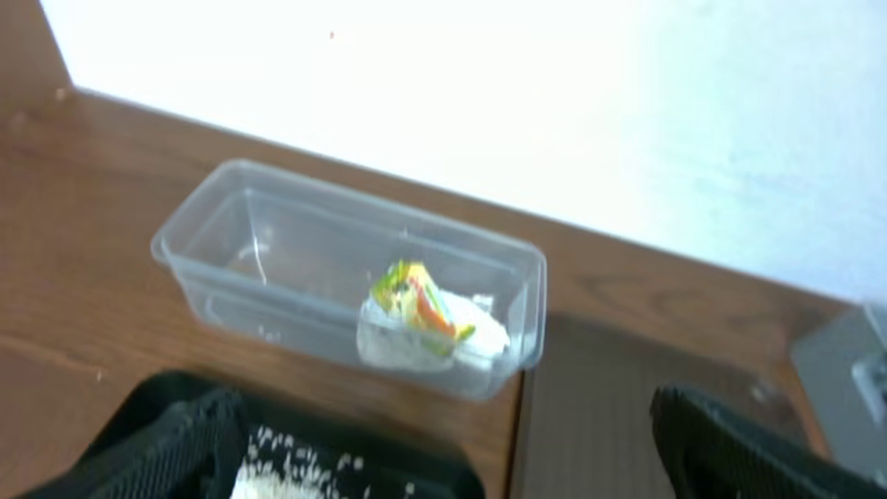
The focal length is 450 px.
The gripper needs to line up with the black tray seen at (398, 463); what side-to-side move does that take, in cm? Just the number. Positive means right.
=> -4
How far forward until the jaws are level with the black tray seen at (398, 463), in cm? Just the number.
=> 17
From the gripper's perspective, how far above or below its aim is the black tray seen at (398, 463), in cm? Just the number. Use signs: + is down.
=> 24
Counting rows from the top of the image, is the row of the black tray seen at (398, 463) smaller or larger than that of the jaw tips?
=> larger
